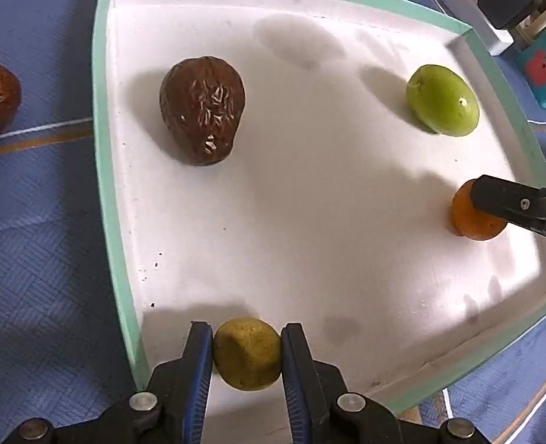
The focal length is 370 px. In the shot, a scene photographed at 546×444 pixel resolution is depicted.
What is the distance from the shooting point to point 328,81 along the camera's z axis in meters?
0.190

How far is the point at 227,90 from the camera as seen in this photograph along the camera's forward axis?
5.13 inches

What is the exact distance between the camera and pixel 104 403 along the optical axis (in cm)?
10.4

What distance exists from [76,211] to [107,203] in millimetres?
33

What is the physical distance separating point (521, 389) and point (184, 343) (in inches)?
8.24

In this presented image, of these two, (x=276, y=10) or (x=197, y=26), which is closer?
(x=197, y=26)

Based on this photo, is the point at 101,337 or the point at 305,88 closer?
the point at 101,337

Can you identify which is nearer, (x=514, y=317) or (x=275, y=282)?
(x=275, y=282)

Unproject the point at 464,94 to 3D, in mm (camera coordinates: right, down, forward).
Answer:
(112, -74, 181)

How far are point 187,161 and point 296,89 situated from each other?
73mm

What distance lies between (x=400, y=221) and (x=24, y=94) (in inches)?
7.46

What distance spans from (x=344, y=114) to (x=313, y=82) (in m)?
0.024

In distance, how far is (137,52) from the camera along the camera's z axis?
154mm

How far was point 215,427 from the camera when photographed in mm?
114

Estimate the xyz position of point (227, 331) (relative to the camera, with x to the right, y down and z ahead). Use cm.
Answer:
(-1.4, 3.4, 11.0)

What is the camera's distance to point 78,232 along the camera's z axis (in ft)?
0.397

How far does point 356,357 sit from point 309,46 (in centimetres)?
16.8

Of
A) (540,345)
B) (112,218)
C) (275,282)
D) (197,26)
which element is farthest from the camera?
(540,345)

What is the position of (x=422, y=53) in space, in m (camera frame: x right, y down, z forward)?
(0.118, -0.130, 0.243)

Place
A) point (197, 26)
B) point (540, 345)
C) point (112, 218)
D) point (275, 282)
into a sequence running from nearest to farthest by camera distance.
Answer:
point (112, 218) → point (275, 282) → point (197, 26) → point (540, 345)

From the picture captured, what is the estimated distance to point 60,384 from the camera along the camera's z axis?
101 millimetres

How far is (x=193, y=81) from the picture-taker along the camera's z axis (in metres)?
0.125

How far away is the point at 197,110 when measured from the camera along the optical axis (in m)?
0.126
